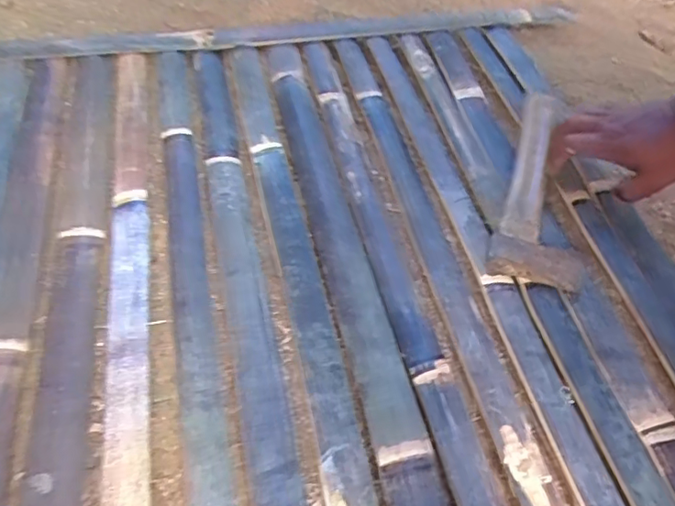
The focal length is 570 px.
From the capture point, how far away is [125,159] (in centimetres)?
60.9

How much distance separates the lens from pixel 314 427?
445 millimetres

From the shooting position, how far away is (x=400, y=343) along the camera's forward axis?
0.493 m

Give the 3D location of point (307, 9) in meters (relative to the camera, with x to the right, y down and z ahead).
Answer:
(-0.047, -0.388, 0.901)

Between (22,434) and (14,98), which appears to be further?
(14,98)

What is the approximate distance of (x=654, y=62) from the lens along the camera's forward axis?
0.842 m

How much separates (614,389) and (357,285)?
9.31 inches

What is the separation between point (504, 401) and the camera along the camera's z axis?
46.4cm

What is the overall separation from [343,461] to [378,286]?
0.167 m

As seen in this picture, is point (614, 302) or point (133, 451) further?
point (614, 302)

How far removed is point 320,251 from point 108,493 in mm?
273

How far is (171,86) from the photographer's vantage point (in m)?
0.705

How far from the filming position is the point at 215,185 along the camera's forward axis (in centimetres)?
59.6

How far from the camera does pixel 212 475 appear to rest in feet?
1.359

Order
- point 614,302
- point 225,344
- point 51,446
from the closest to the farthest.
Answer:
1. point 51,446
2. point 225,344
3. point 614,302

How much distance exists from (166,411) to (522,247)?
35.1 centimetres

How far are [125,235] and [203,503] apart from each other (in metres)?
0.269

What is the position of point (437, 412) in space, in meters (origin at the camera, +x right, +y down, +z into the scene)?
(0.081, 0.129, 0.456)

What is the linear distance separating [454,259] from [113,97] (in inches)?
17.70

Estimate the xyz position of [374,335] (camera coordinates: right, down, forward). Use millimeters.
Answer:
(32, 71, 486)

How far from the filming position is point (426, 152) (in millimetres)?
658

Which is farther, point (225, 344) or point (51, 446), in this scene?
point (225, 344)

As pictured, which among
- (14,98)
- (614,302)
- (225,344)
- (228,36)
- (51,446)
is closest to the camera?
(51,446)
